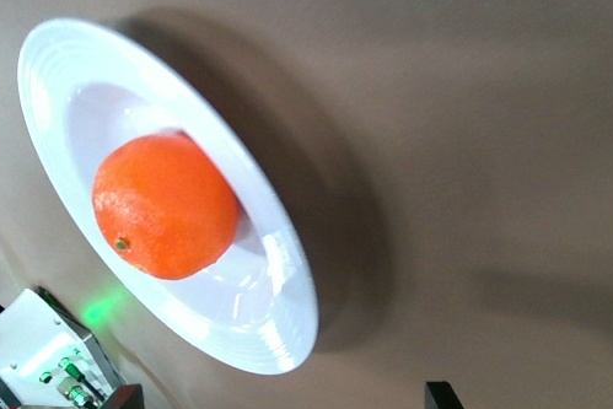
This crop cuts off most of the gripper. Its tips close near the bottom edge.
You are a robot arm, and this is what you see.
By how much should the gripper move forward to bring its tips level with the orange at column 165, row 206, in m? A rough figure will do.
0.06m
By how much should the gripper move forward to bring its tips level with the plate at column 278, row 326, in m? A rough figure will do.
0.09m
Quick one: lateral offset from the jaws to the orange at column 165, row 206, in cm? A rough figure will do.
left 6cm
